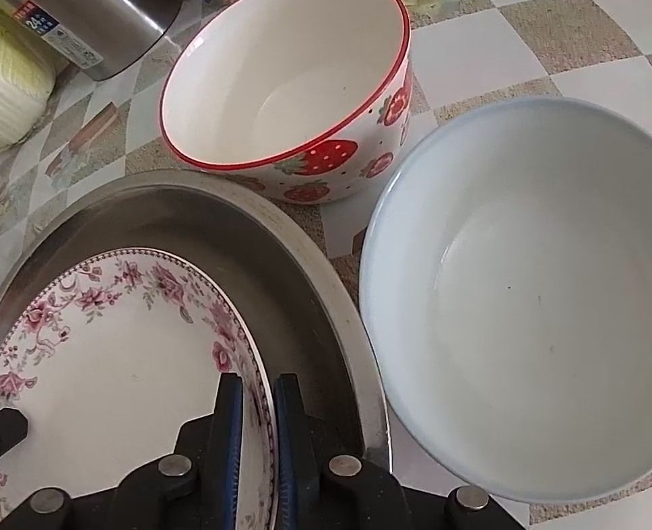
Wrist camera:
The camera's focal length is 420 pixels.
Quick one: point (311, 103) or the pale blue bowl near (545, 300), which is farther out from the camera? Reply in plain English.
Measured from the camera, the farther of the pale blue bowl near (545, 300) and point (311, 103) is point (311, 103).
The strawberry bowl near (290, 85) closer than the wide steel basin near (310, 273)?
no
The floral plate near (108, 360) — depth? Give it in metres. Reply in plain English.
The z-distance from the camera to the floral plate near (108, 360) is 0.163m.
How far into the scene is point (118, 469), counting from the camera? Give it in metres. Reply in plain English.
From the viewpoint of this photo, point (118, 469) is 0.142m away.
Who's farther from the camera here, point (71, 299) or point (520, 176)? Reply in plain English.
Between point (520, 176) and point (71, 299), the one that lies farther from the camera is point (71, 299).
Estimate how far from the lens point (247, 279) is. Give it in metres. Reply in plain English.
The camera sees point (247, 279) at a depth of 0.139m.
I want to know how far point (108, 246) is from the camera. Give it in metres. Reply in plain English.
Point (108, 246) sits 0.172m from the camera.
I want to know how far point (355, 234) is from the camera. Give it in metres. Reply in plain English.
The camera is separated from point (355, 234) by 0.181m.
